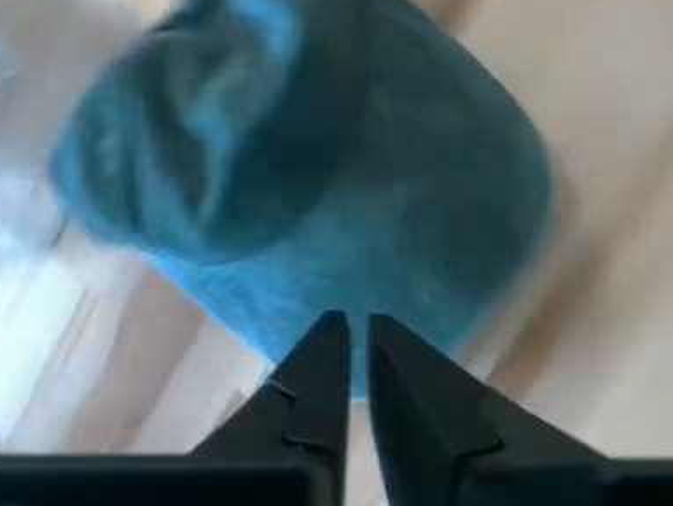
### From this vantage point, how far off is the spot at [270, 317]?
approx. 24 cm

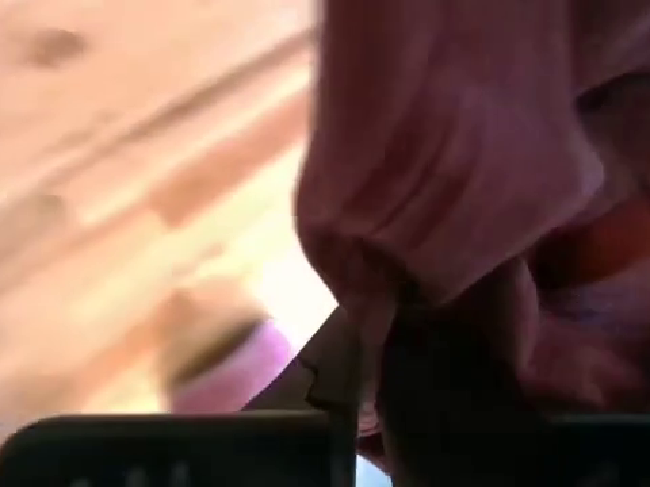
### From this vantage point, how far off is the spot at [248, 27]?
approx. 36 cm

